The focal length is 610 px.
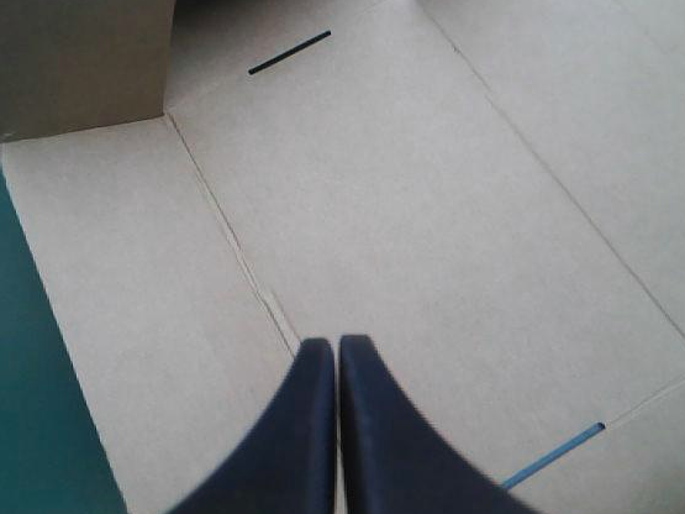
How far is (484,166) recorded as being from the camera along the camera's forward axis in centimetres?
35.7

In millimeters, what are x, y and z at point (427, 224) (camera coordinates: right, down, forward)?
(49, -19, 349)

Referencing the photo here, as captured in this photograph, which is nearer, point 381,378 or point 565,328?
point 381,378

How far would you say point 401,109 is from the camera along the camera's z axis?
1.217 ft

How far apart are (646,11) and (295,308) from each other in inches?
11.06

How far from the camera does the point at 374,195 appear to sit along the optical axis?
356 mm

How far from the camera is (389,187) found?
357mm

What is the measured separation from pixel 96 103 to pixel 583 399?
0.316m

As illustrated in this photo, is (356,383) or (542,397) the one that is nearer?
(356,383)

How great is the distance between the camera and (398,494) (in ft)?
0.227

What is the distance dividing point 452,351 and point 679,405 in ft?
0.366

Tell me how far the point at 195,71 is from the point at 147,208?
0.098m

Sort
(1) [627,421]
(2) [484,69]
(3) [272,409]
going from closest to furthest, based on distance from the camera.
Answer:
(3) [272,409] → (1) [627,421] → (2) [484,69]

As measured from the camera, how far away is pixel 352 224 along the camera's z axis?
0.352m

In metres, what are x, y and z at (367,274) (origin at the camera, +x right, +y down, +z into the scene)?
(0.014, 0.010, 0.343)

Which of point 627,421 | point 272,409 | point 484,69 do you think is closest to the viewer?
point 272,409

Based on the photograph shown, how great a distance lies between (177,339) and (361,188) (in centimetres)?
13.5

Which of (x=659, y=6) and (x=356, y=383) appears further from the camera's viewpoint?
(x=659, y=6)

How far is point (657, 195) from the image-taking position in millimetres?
344

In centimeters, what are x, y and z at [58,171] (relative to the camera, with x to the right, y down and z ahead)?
(-17.6, -5.3, 37.6)

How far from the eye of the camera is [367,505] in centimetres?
6.8

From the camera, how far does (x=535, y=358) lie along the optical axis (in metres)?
0.324

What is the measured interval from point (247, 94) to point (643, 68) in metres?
0.241
